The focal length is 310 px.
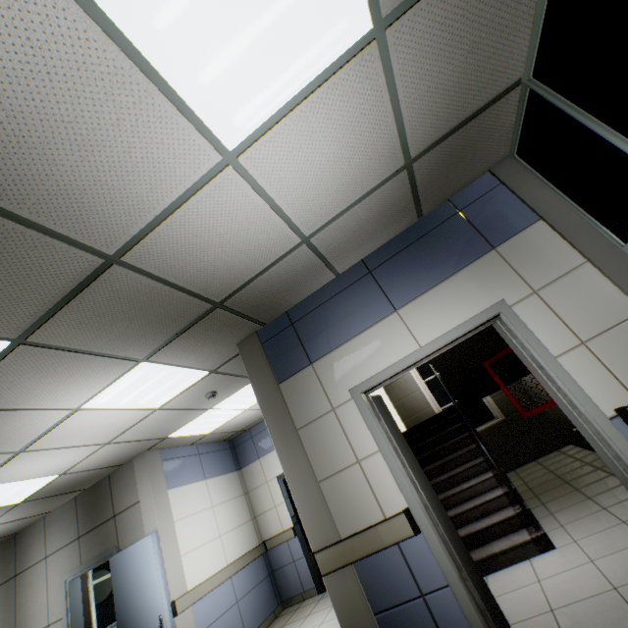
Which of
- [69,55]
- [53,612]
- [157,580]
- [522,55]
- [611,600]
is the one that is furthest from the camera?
[53,612]

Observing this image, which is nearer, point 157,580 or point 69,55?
point 69,55

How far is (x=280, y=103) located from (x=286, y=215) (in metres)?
0.79

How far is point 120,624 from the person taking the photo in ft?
15.0

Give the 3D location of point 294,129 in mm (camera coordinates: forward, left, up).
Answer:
(1824, 111, 1075)

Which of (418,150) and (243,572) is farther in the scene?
(243,572)

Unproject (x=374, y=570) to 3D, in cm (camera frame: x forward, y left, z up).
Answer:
(251, -48, -205)

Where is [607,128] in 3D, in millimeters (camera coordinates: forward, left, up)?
(1918, -1795, 1136)

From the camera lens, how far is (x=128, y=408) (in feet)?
12.6

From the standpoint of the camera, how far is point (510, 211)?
9.23 feet

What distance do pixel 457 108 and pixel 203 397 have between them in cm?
441

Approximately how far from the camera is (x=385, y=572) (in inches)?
97.7

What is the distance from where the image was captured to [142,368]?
322 centimetres

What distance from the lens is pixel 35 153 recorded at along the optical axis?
4.60 feet

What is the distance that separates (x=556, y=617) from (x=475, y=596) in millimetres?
775

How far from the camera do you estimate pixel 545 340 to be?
2453 millimetres

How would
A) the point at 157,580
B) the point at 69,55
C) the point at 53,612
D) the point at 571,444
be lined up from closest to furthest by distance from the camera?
the point at 69,55
the point at 157,580
the point at 53,612
the point at 571,444

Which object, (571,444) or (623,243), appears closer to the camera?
(623,243)

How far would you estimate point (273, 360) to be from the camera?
3420mm

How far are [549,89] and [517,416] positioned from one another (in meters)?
7.39

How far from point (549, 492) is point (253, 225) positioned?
597cm

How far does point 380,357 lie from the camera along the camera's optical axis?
2.95 meters

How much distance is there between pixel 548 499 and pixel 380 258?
179 inches
